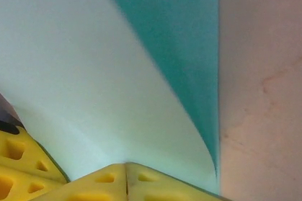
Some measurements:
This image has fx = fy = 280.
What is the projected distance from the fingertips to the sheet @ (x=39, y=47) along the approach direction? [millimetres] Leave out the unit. 27
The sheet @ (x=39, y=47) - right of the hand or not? No.
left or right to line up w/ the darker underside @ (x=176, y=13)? right
